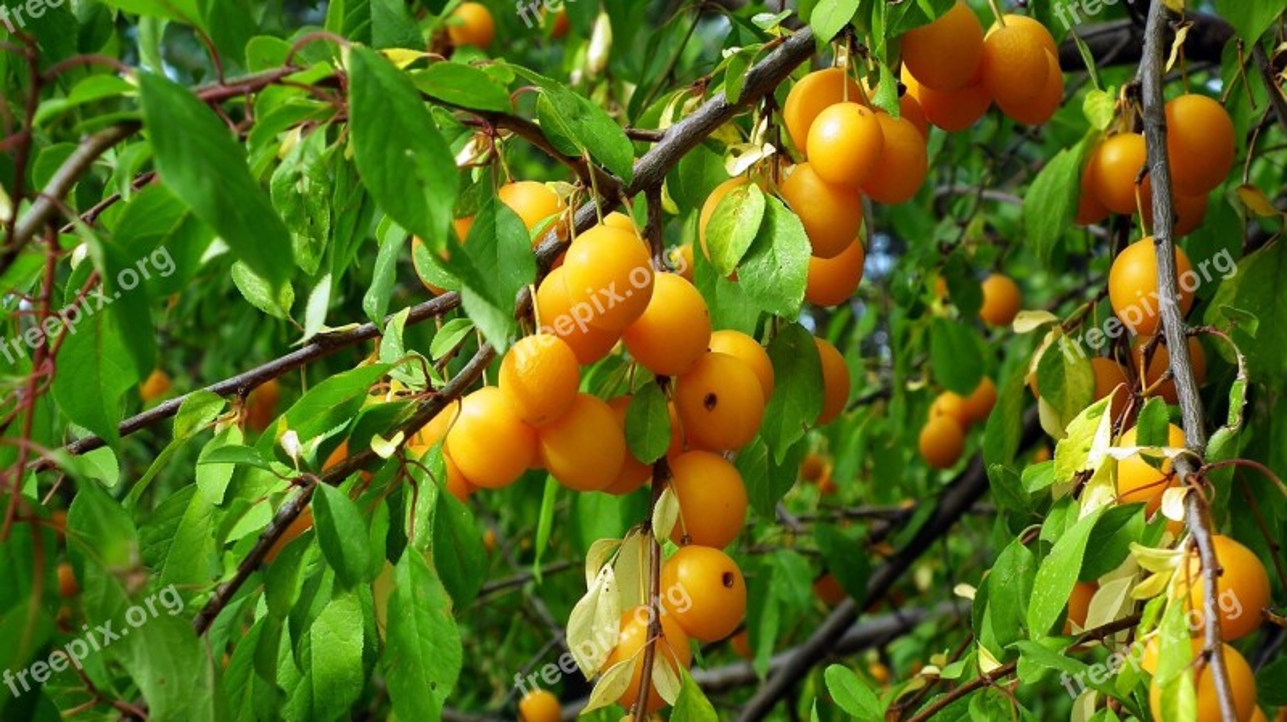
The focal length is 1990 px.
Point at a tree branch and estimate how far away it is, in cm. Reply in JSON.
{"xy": [269, 370], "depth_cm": 66.4}
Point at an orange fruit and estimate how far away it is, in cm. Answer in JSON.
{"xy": [1231, 590], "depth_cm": 56.6}
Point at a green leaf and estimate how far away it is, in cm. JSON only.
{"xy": [214, 177], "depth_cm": 49.2}
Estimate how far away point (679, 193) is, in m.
0.763
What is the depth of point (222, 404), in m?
0.671
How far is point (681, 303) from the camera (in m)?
0.618
